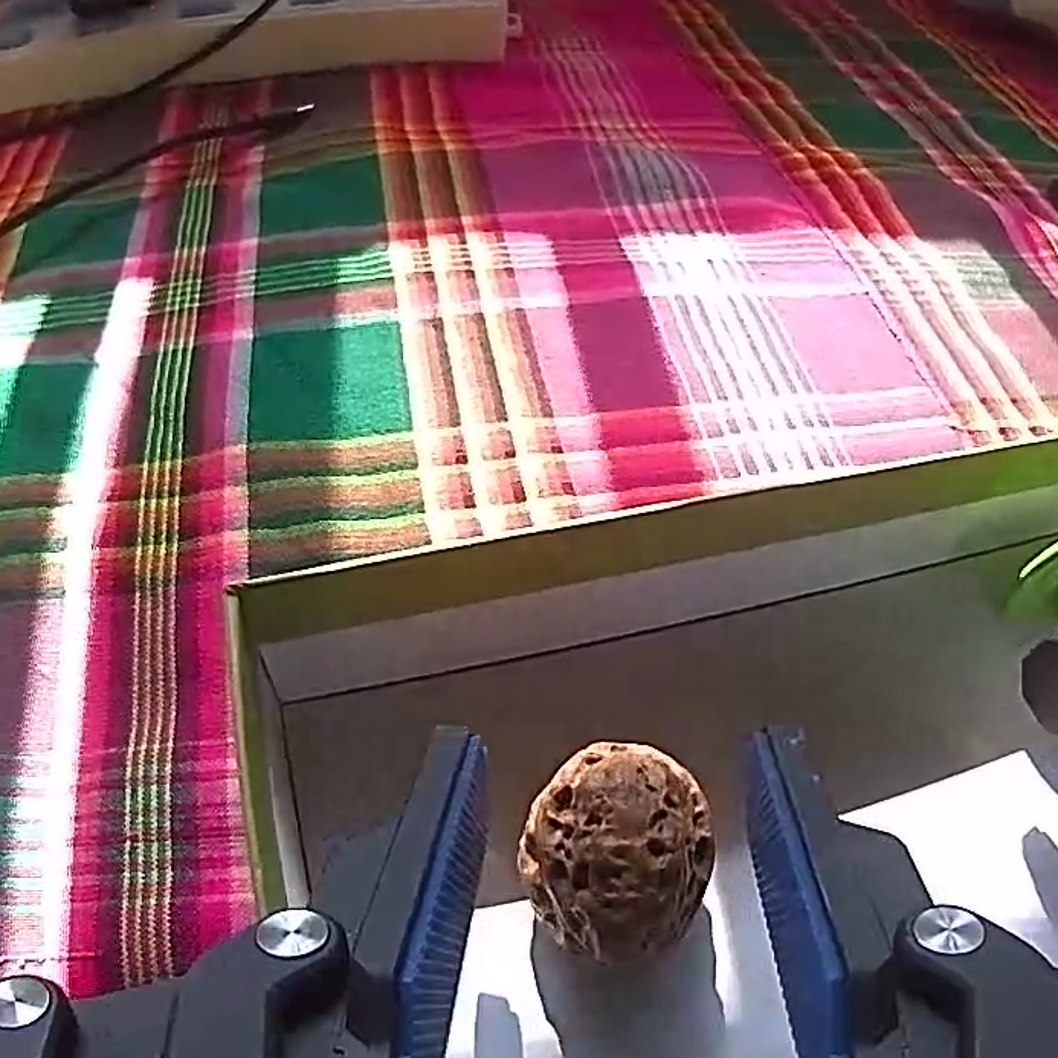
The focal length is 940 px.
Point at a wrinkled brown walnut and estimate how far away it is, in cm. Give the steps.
Location: (619, 845)
Edge pixels: (526, 816), (706, 886)
Apparent size = sqrt((706 - 526)^2 + (886 - 816)^2) = 193 px
Physical size ≈ 2.7 cm
Distance = focal length * physical size / apparent size = 940 * 2.7 / 193 = 13.2 cm
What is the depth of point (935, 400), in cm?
22.4
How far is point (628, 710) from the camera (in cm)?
16.1
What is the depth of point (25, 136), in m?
0.270
